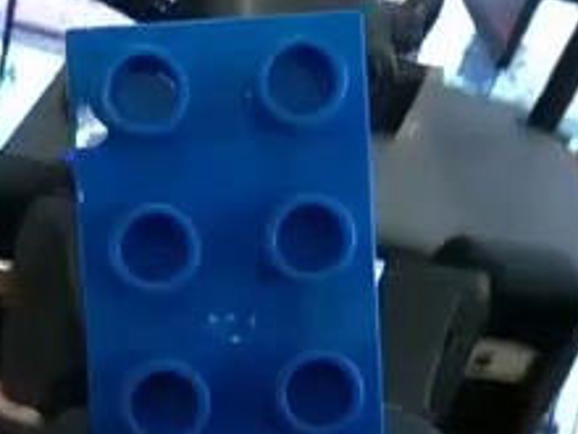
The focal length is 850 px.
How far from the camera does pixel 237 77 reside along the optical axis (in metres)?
0.094

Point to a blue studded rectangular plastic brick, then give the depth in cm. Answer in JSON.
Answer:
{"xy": [227, 340], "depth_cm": 9.2}

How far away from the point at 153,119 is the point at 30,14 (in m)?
3.604

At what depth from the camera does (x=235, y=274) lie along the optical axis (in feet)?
0.304

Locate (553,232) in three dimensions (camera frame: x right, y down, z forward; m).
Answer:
(0.310, 0.022, 1.092)

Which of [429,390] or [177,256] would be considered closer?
[177,256]

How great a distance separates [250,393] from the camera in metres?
0.092

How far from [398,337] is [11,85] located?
3.261m

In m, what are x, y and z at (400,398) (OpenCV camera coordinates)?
(0.029, 0.049, 0.235)

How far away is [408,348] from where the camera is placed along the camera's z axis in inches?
9.41

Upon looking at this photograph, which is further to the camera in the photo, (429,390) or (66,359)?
(429,390)

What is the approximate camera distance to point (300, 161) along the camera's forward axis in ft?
0.310

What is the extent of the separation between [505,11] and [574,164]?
45.3 cm

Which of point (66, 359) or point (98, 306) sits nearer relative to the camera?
point (98, 306)

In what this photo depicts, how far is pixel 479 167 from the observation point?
48.18 inches

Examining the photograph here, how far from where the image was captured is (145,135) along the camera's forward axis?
0.091m

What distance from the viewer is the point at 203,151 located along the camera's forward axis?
0.093 m
